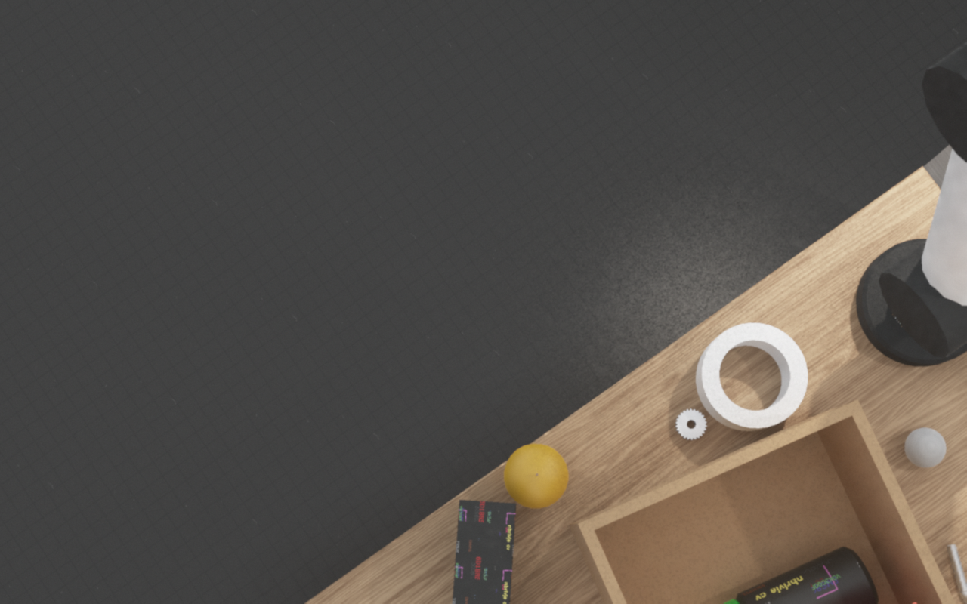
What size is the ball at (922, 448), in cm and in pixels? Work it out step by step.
Physical size ≈ 4.2 cm
Opposite edges: (904, 448), (945, 448)
Apparent size = 945 - 904 = 41 px
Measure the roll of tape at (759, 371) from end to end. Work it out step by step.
Physical size ≈ 11.8 cm
Opposite edges: (709, 412), (795, 343)
Apparent size = √((795 - 709)² + (412 - 343)²) = 110 px
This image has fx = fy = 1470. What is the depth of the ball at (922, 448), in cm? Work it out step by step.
Depth = focal length · physical size / apparent size = 1470 · 4.2 / 41 = 150.6 cm
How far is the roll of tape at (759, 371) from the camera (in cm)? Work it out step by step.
Depth = focal length · physical size / apparent size = 1470 · 11.8 / 110 = 157.7 cm
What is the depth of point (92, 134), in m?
2.37
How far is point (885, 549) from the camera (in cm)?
152.4
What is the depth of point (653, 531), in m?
1.58
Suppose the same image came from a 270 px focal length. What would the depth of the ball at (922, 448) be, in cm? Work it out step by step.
Depth = focal length · physical size / apparent size = 270 · 4.2 / 41 = 27.7 cm
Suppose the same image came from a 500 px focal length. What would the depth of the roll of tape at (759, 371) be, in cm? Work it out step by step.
Depth = focal length · physical size / apparent size = 500 · 11.8 / 110 = 53.6 cm
